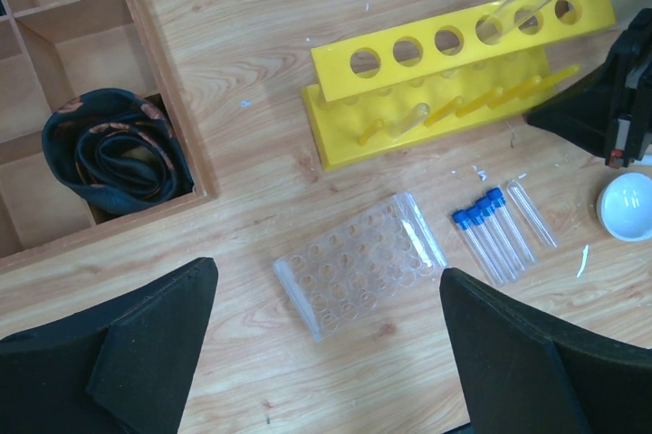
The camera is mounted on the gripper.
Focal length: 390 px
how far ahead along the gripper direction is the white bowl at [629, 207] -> 0.175 m
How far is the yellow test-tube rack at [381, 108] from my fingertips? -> 0.238 m
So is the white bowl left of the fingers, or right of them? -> Right
